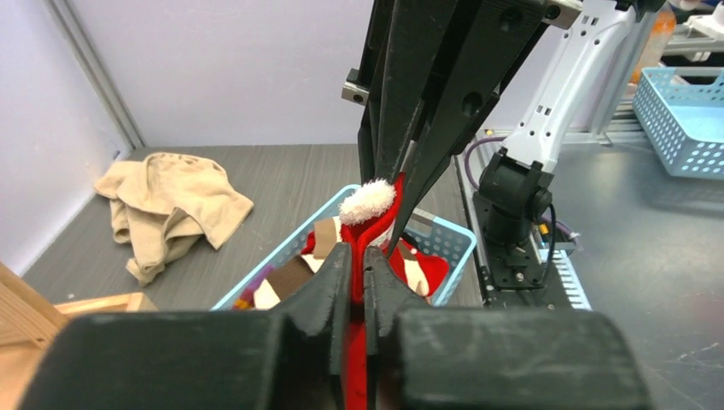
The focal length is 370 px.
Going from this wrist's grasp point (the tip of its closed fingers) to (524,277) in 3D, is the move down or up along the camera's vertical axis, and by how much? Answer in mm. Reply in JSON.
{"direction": "down", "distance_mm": 79}

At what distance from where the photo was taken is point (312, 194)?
0.681 m

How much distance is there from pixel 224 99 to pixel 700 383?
34.33 inches

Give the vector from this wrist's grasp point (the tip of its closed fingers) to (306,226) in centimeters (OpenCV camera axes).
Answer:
(-7.2, 0.9, 35.5)

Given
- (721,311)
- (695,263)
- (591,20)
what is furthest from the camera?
(695,263)

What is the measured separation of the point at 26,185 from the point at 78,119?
172mm

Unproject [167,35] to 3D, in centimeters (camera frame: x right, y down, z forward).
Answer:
(-37.1, -32.9, 69.9)

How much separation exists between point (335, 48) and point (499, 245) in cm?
46.2

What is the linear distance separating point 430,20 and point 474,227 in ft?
1.623

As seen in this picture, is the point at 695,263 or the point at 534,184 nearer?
the point at 534,184

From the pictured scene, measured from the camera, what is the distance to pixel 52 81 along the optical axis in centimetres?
66.1

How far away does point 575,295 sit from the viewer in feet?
1.615

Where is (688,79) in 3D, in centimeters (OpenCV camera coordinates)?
(71.6, -28.1, 79.9)

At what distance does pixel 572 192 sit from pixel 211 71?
2.377ft

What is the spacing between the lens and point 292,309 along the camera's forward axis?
0.261ft

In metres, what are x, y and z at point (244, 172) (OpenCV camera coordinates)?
(-0.236, -0.071, 0.745)

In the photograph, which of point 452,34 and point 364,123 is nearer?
point 452,34

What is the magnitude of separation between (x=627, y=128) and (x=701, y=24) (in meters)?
0.680

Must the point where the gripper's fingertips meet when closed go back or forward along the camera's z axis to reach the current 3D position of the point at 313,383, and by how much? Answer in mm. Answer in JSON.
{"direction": "back", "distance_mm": 98}

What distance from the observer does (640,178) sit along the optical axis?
658 mm

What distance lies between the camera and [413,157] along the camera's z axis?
15.9cm

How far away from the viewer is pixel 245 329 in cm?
3.3

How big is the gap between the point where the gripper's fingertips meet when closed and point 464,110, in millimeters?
73

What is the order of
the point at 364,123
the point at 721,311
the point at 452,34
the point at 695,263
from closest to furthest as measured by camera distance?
1. the point at 452,34
2. the point at 364,123
3. the point at 721,311
4. the point at 695,263

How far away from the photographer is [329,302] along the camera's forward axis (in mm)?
85

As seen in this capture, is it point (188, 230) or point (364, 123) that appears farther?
point (188, 230)

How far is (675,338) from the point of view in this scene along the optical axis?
17.34 inches
